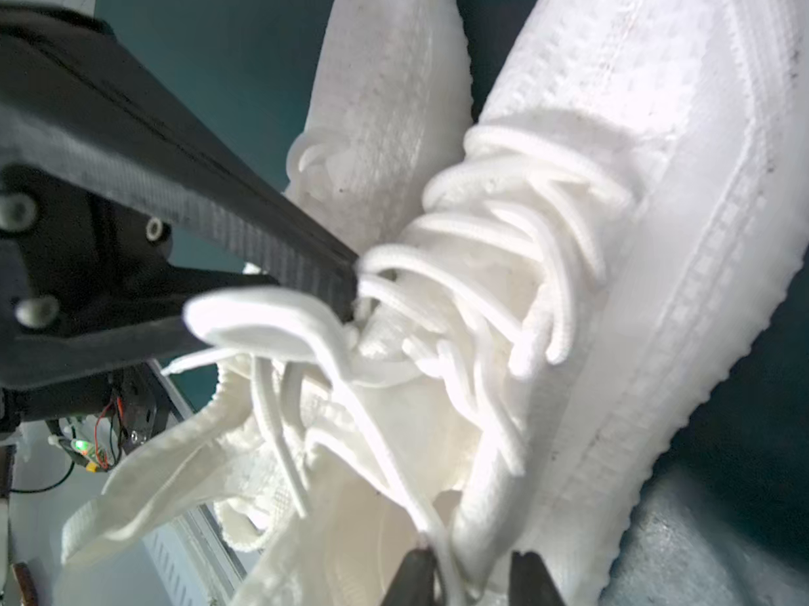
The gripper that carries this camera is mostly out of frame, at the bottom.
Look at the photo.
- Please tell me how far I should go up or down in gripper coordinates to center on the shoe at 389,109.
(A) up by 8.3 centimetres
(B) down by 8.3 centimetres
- (A)
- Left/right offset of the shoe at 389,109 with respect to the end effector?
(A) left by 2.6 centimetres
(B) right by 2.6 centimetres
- (A)
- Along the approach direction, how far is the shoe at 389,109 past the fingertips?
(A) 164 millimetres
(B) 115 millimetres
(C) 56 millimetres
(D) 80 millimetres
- (B)
